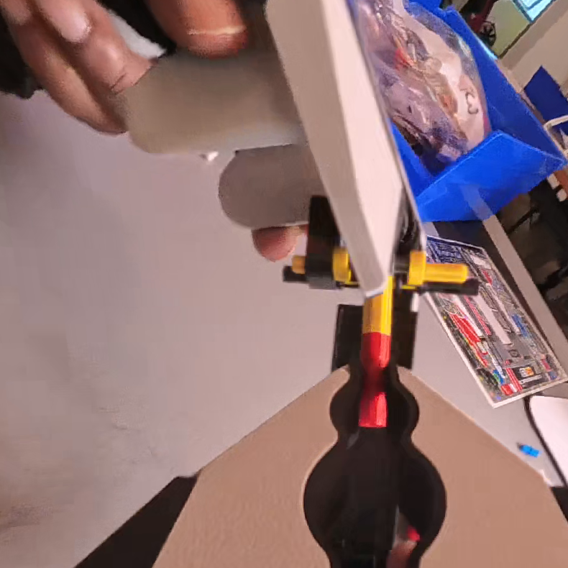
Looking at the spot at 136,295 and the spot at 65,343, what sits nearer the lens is the spot at 65,343.
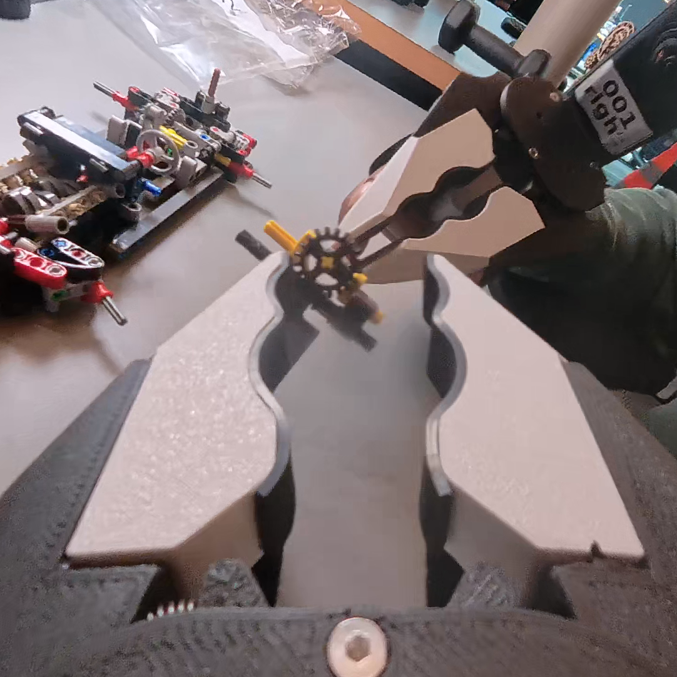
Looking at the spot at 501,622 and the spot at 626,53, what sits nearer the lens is the spot at 501,622.
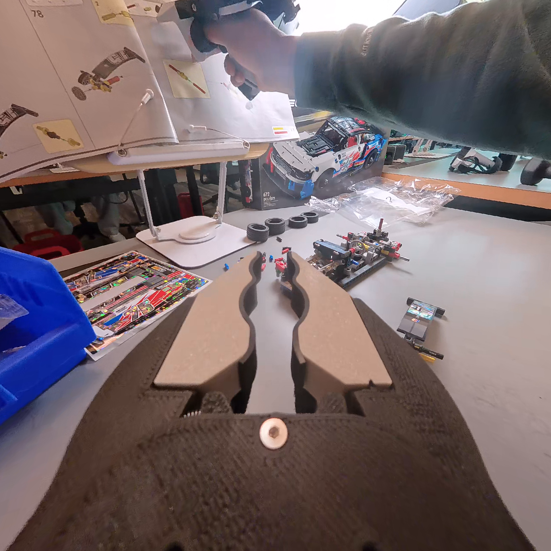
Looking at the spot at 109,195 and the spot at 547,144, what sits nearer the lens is the spot at 547,144.
